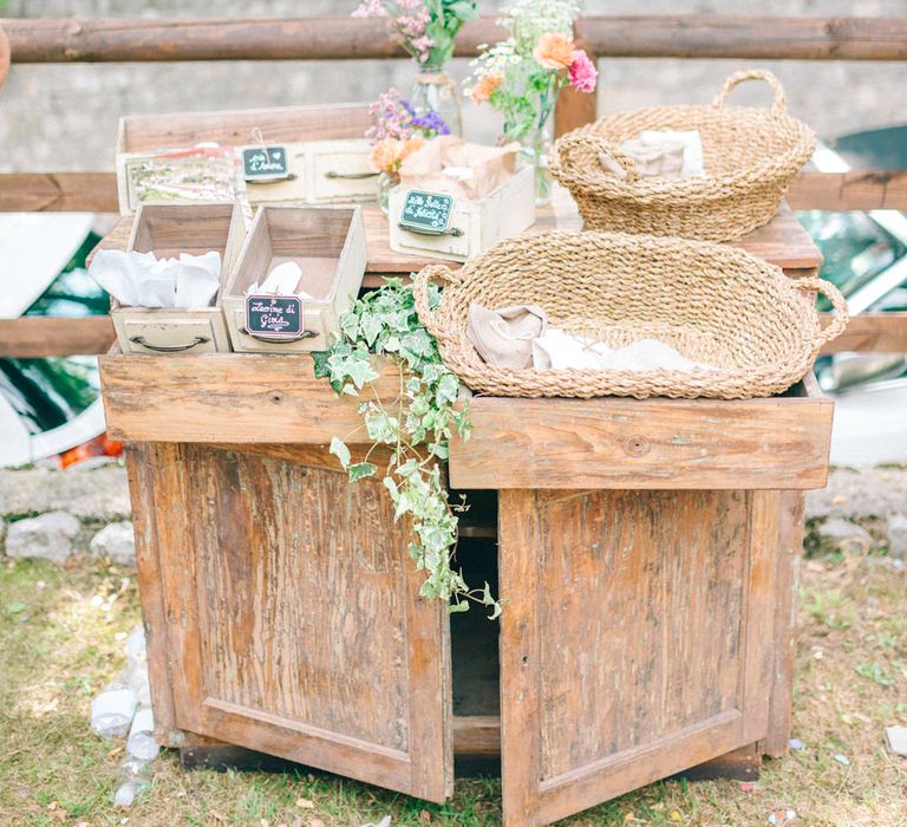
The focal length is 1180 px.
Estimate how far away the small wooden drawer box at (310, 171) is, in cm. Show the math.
Endpoints: (247, 184), (378, 179)
Physical span ~ 32.3 cm
Span in pixels = sqrt((378 - 247)**2 + (184 - 179)**2) = 131 px
Distance from the camera = focal length * physical span / span in pixels = 1180 * 32.3 / 131 = 290.9 cm
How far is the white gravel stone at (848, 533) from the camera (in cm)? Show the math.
Endpoints: (819, 525), (871, 543)
Physical span ~ 17.7 cm
Span in pixels = sqrt((871 - 819)**2 + (543 - 525)**2) = 55 px
Distance from the camera = focal length * physical span / span in pixels = 1180 * 17.7 / 55 = 379.7 cm
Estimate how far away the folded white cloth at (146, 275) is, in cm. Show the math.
Endpoints: (89, 274), (220, 276)
Physical span ~ 25.3 cm
Span in pixels = sqrt((220 - 89)**2 + (276 - 274)**2) = 131 px
Distance from the camera = focal length * physical span / span in pixels = 1180 * 25.3 / 131 = 227.9 cm
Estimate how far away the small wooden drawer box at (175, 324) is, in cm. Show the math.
Endpoints: (178, 205), (178, 354)
Physical span ~ 30.6 cm
Span in pixels = 354 - 205 = 149 px
Distance from the camera = focal length * physical span / span in pixels = 1180 * 30.6 / 149 = 242.3 cm
